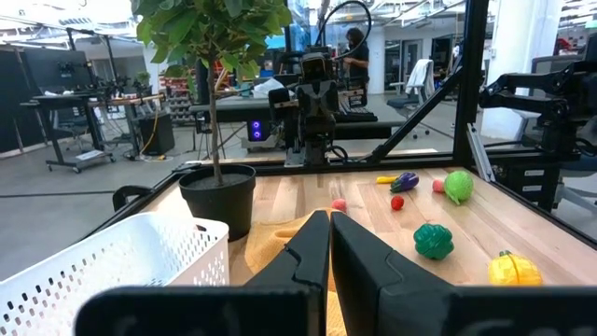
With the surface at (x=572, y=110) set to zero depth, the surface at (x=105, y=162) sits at three hundred seventeen centimetres.
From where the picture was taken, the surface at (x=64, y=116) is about three hundred seventy-eight centimetres away.
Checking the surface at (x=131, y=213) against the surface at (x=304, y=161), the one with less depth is the surface at (x=131, y=213).
